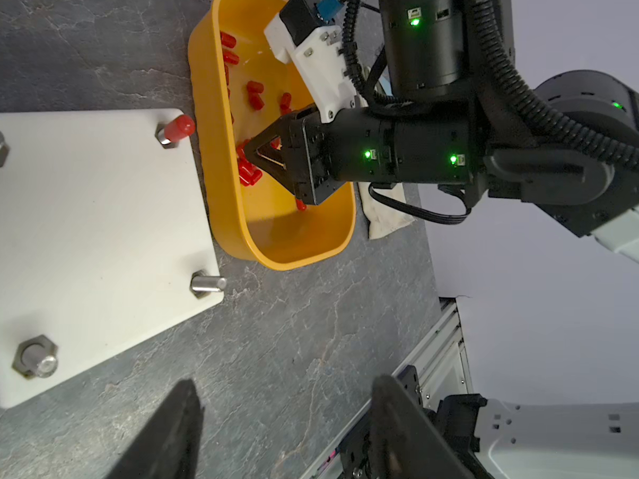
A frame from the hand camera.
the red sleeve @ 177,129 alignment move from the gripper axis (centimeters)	left by 5 / up by 3
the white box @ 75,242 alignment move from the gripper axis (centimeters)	left by 9 / up by 0
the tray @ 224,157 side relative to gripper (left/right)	left
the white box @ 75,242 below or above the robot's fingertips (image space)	above
